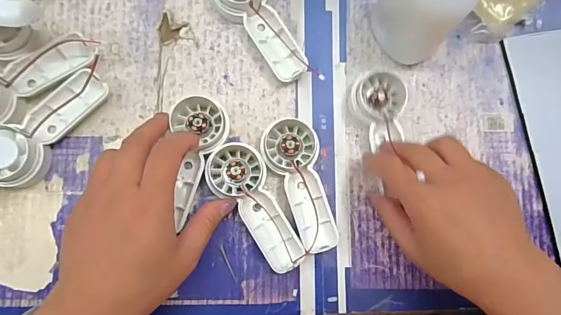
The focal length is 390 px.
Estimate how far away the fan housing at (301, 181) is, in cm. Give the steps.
Opposite edges: (281, 119), (325, 252)
Real size: about 11.6 cm
Size in the image = sqrt((325 - 281)^2 + (252 - 119)^2) = 140 px
Depth = focal length * real size / size in the image = 390 * 11.6 / 140 = 32.3 cm
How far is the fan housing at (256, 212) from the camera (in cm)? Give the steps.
Opposite edges: (217, 148), (303, 258)
Real size: about 11.4 cm
Size in the image = sqrt((303 - 217)^2 + (258 - 148)^2) = 140 px
Depth = focal length * real size / size in the image = 390 * 11.4 / 140 = 31.8 cm
